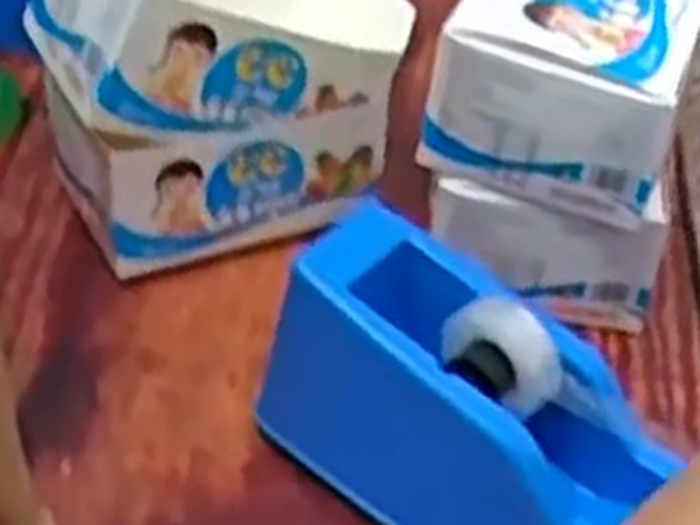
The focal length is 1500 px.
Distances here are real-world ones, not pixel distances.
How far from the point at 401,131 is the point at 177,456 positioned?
287 millimetres

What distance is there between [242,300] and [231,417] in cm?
8.4

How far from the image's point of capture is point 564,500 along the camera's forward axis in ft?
1.863

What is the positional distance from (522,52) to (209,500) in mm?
231

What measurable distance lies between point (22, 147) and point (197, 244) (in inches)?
5.39

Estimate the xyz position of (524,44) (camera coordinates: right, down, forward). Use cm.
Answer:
(7.5, -9.4, 64.0)

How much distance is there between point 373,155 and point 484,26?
13.4 cm

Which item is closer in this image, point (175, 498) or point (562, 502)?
point (562, 502)

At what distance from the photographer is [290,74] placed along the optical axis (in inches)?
27.45

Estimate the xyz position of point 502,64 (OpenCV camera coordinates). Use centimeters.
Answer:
(6.6, -8.5, 63.9)

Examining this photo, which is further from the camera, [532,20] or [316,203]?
[316,203]

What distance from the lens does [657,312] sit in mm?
741

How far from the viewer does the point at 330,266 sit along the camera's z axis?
59.6 centimetres

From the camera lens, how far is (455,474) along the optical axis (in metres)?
0.585

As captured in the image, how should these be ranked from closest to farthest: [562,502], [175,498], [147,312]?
[562,502]
[175,498]
[147,312]

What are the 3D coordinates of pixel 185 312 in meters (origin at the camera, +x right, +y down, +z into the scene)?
(-0.079, 0.024, 0.722)

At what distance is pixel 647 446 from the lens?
59.1cm

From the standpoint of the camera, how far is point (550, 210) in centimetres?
68.1

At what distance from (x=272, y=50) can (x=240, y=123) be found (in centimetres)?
3.9

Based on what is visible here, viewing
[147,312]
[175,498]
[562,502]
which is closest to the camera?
[562,502]

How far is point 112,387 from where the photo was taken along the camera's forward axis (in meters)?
0.668

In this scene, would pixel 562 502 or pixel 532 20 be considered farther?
pixel 532 20

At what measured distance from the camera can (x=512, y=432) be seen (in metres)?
0.569
